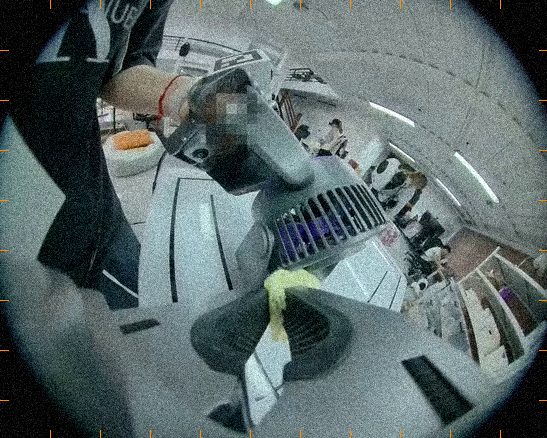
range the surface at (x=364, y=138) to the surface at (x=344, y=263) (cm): 560
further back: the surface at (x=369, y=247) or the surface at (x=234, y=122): surface at (x=369, y=247)
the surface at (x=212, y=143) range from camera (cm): 12
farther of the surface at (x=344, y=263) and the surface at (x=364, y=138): surface at (x=364, y=138)
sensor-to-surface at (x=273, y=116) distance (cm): 10
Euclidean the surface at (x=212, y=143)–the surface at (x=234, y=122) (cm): 4
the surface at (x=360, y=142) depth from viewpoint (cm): 385
